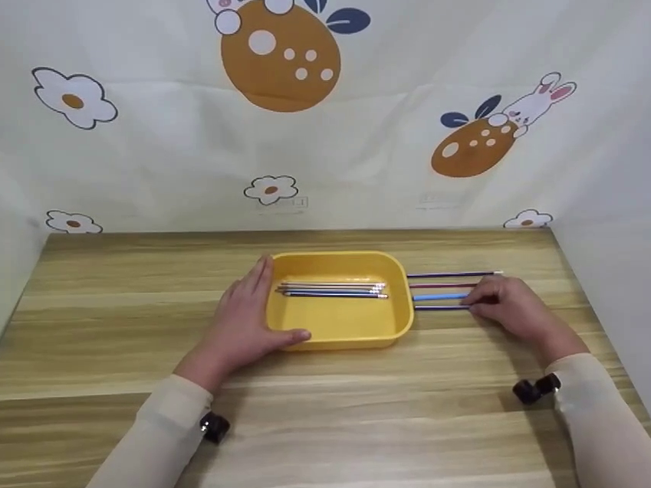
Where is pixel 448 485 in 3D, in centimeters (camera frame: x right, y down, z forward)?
(16.8, 32.6, 54.0)

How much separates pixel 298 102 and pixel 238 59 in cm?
8.1

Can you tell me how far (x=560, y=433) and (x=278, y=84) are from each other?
2.015 ft

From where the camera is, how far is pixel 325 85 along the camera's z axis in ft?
1.51

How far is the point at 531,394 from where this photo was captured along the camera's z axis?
0.56 meters

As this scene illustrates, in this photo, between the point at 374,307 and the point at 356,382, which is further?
the point at 374,307

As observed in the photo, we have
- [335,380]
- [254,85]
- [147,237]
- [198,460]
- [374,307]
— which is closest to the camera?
[254,85]

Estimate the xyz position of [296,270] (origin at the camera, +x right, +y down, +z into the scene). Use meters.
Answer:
(-0.052, 0.047, 0.721)

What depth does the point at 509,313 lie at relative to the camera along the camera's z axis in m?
0.63

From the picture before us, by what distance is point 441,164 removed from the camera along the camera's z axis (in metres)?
0.63

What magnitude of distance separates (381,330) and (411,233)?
0.23 meters

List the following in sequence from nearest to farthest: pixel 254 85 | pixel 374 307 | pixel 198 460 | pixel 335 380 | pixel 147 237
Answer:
pixel 254 85, pixel 198 460, pixel 335 380, pixel 374 307, pixel 147 237

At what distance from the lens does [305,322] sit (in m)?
0.67

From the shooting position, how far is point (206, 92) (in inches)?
18.92

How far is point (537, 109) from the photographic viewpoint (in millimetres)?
562

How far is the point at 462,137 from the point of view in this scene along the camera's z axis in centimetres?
59.2

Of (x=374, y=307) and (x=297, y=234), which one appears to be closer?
(x=374, y=307)

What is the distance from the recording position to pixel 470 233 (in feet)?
2.71

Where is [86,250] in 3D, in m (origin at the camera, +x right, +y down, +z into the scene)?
(-0.440, 0.012, 0.742)

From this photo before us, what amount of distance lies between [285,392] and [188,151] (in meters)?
0.38

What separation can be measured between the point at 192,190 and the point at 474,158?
456 mm

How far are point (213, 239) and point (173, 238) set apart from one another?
7.7 cm
